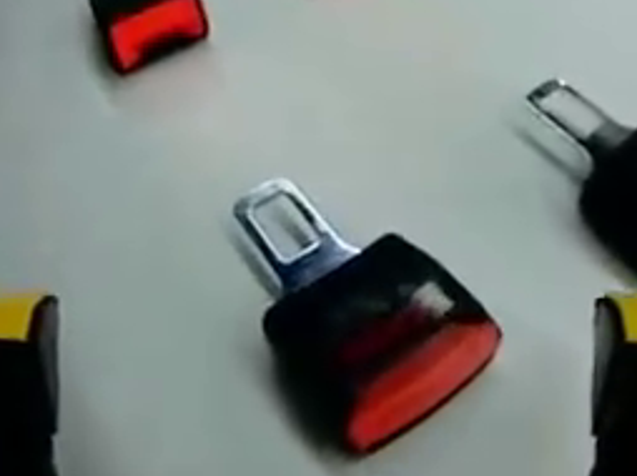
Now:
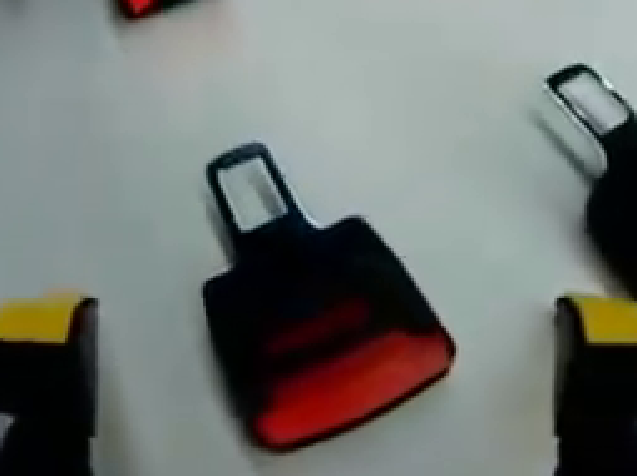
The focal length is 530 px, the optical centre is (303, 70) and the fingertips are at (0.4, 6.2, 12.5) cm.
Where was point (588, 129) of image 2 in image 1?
[570, 135]
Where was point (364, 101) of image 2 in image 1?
[363, 133]
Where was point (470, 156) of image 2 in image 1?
[466, 170]
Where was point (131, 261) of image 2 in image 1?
[170, 304]
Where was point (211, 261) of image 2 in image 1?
[256, 295]
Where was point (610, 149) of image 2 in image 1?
[593, 150]
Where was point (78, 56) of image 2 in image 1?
[77, 116]
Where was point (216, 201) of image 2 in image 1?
[251, 239]
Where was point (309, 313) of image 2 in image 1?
[373, 322]
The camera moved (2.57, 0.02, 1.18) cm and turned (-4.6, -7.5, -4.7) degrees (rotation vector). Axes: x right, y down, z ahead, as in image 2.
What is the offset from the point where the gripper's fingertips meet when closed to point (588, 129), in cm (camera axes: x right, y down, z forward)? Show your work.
Same point in image 1: (570, 135)
Lens distortion: noticeable, but triangulation still works here
With the camera's turn undone = (570, 135) rotated by (4.6, 7.5, 4.7) degrees = (656, 122)
Shift in x = 656 − 588 = 68 px
Pixels from centre = 656 − 303 = 353 px
Depth = (focal length × move right − pixels from centre × move ahead) ÷ shift = (530 × 2.57 − 353 × 1.18) ÷ 68 = (1362.1 − 416.54) ÷ 68 = 945.56 ÷ 68 = 13.9 cm
Right of the camera ≈ 8.4 cm
Down from the camera ≈ 1.7 cm
From the fingertips = (right, down, depth) − fingertips = (8.4, 1.7, 13.9) − (0.4, 6.2, 12.5) = (8.0, -4.5, 1.4) cm
Would closing now pinch that exact spot? no
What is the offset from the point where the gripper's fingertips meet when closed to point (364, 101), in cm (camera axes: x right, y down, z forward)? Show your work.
Same point in image 1: (363, 133)
Lens distortion: small
With the camera's turn undone = (363, 133) rotated by (4.6, 7.5, 4.7) degrees = (430, 99)
Shift in x = 430 − 364 = 66 px
Pixels from centre = 430 − 303 = 127 px
Depth = (focal length × move right − pixels from centre × move ahead) ÷ shift = (530 × 2.57 − 127 × 1.18) ÷ 66 = (1362.1 − 149.86) ÷ 66 = 1212.24 ÷ 66 = 18.4 cm
Right of the camera = (x − centre x) × depth ÷ focal length = (364 − 303) × 18.4 ÷ 530 = 2.1 cm
Down from the camera = (y − centre y) × depth ÷ focal length = (101 − 70) × 18.4 ÷ 530 = 1.1 cm
From the fingertips = (right, down, depth) − fingertips = (2.1, 1.1, 18.4) − (0.4, 6.2, 12.5) = (1.7, -5.1, 5.9) cm
Would closing now pinch that exact spot? no
